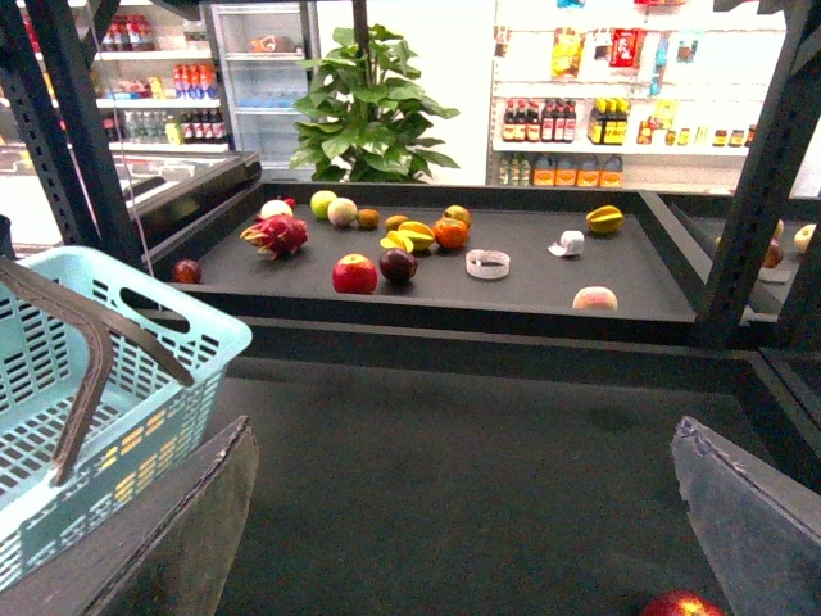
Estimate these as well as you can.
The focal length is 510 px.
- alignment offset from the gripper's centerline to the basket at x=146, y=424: 24.1 centimeters left / 23.8 centimeters down
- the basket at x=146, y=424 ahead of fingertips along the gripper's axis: 26.2 centimeters
